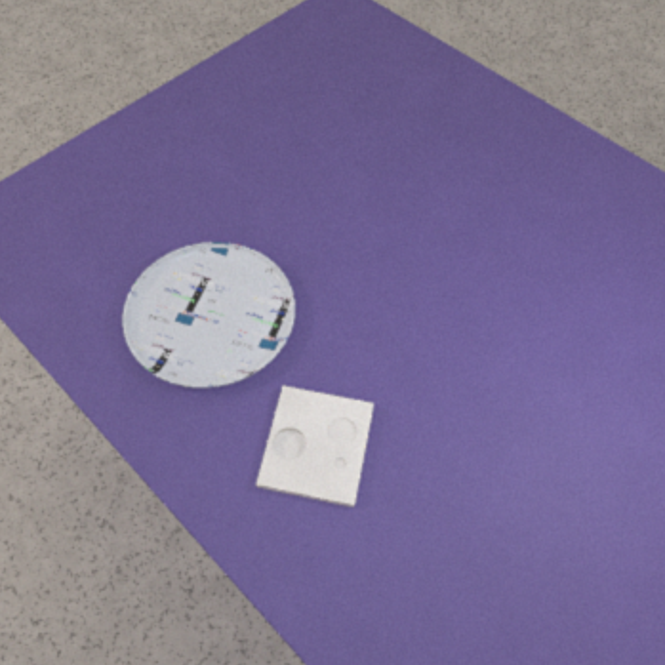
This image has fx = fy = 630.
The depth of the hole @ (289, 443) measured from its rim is 0.010 m.
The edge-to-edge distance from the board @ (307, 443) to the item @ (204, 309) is 0.039 m.
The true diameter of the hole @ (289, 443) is 0.045 m.
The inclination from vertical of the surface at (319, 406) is 90 degrees.
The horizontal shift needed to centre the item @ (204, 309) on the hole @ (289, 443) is 0.237 m.
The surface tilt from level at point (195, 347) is 0 degrees.
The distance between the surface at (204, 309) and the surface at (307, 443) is 0.264 m.
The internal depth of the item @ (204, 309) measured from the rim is 0.015 m.
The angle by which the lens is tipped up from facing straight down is 31 degrees.
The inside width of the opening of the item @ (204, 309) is 0.243 m.
